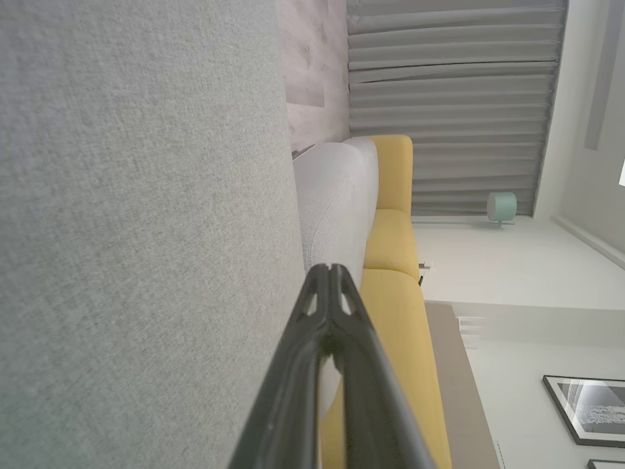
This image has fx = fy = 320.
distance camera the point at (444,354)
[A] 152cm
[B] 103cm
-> [A] 152cm
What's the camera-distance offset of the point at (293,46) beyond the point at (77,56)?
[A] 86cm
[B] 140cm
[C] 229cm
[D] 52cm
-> [B] 140cm
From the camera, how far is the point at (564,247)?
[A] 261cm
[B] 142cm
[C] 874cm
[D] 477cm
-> [A] 261cm
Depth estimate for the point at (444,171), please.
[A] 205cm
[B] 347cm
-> [B] 347cm
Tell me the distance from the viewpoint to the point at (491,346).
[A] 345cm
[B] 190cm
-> [B] 190cm
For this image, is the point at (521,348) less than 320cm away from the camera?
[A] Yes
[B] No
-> [A] Yes
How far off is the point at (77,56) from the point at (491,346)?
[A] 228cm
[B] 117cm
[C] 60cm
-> [A] 228cm
